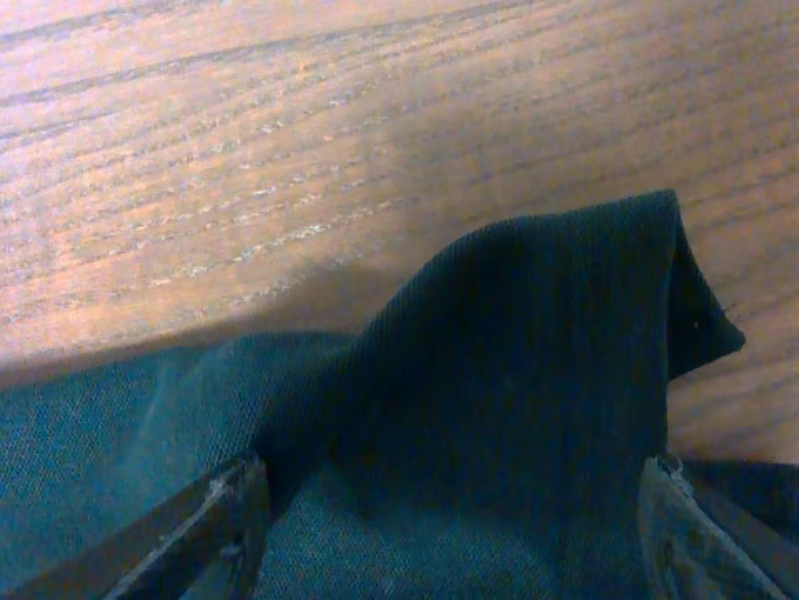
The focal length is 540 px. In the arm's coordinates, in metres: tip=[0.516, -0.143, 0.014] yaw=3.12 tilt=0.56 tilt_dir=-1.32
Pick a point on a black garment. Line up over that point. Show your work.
Black garment: at (453, 432)
Where the gripper would land: (468, 475)
Gap right in the picture ≈ -0.003 m
Gap up in the picture ≈ 0.009 m
Picture right, in the arm's axes = (cos(yaw), sin(yaw)) = (cos(3.12), sin(3.12)) = (-1.000, 0.022)
Picture up, in the arm's axes = (-sin(yaw), cos(yaw)) = (-0.022, -1.000)
Move = gap right × picture right + gap up × picture up = -0.003 × (-1.000, 0.022) + 0.009 × (-0.022, -1.000) = (0.003, -0.009) m
Goal = tip + move = (0.516, -0.143) + (0.003, -0.009) = (0.519, -0.152) m
Length of the move = √(0.003² + (-0.009)²) = 0.009 m
Already lined up (within 0.02 m)? 0.009 < 0.02, so yes
